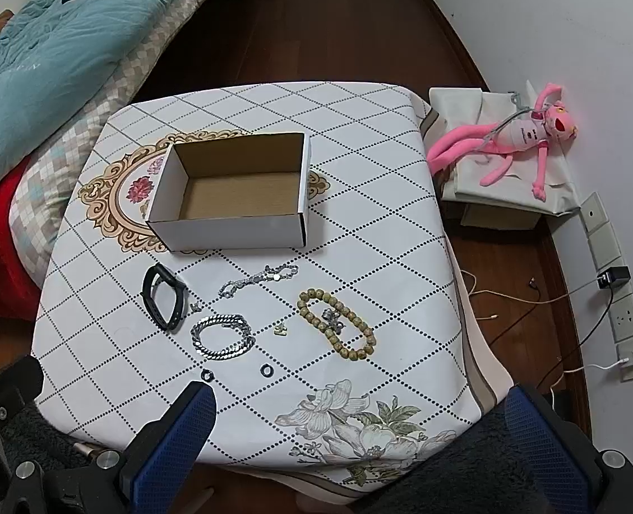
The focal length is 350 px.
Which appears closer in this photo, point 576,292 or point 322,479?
point 322,479

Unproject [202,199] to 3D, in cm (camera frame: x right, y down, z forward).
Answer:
(-15.5, -7.9, 44.8)

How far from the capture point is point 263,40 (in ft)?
4.687

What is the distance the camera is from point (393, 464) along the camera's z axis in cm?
30.9

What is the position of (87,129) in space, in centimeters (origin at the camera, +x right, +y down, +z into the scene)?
(-46.9, -26.3, 55.1)

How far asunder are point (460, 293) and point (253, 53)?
1.442 meters

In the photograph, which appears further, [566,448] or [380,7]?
[380,7]

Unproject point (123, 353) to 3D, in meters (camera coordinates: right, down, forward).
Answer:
(-0.237, 0.109, 0.360)

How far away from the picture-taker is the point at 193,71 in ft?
4.364

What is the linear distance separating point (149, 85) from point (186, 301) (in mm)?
1391

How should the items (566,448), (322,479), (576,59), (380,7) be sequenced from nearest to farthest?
1. (566,448)
2. (322,479)
3. (576,59)
4. (380,7)

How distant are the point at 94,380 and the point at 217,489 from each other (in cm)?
49.0

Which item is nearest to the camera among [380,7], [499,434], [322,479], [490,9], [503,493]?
[503,493]

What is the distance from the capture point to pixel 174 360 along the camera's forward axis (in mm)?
356

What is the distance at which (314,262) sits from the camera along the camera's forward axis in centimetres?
40.3

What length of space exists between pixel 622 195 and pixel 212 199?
79.1 cm

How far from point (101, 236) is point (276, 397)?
0.341 m

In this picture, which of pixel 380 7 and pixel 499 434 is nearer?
pixel 499 434

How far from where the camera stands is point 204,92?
56.2 cm

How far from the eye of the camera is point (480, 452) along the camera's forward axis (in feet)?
0.918

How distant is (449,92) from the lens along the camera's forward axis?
0.893 m

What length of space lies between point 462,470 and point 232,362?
26.5 centimetres

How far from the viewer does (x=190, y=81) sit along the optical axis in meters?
1.292
